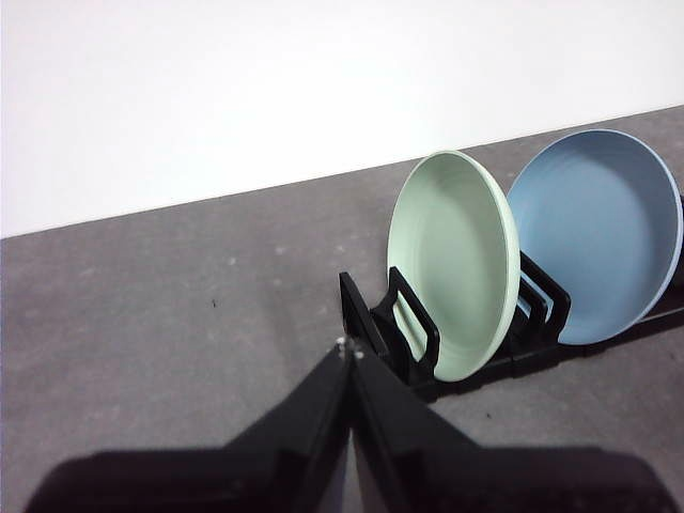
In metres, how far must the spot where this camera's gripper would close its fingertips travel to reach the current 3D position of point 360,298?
0.307

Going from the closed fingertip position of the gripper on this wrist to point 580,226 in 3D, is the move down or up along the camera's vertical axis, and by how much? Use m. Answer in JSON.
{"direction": "up", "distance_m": 0.057}

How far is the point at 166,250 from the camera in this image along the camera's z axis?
65.7 cm

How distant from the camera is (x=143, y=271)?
0.622m

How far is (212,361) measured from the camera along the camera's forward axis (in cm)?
48.7

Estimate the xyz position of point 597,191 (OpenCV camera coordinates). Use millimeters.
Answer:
(235, -62, 463)

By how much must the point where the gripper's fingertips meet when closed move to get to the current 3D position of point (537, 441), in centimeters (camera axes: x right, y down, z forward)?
(15.1, 12.2, 26.0)

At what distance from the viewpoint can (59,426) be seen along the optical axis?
0.436 m

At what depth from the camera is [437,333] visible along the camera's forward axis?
1.299 ft

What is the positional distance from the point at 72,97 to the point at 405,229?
1.593ft

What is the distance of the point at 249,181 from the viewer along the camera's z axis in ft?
2.558

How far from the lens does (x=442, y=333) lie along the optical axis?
44.7cm

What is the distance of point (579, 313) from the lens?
455 millimetres

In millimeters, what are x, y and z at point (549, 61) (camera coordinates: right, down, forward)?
(336, -330, 821)

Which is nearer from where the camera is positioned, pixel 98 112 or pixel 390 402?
pixel 390 402

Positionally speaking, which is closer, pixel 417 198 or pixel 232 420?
pixel 232 420

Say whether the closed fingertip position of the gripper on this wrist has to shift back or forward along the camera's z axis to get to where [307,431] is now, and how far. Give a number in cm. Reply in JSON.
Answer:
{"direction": "back", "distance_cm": 4.9}

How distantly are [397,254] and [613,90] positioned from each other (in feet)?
2.157

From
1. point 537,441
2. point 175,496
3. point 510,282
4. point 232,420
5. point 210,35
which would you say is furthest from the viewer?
point 210,35

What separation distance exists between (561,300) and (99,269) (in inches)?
21.59

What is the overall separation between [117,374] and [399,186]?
1.524 feet

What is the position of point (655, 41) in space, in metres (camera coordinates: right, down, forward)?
(0.542, -0.384, 0.861)

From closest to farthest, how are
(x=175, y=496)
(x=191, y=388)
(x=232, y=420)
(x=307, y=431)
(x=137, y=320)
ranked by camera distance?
1. (x=175, y=496)
2. (x=307, y=431)
3. (x=232, y=420)
4. (x=191, y=388)
5. (x=137, y=320)

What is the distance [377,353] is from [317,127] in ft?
1.570

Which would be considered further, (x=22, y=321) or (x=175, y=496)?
(x=22, y=321)

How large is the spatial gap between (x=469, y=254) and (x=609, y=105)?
0.674 m

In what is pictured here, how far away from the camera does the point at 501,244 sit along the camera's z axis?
14.95 inches
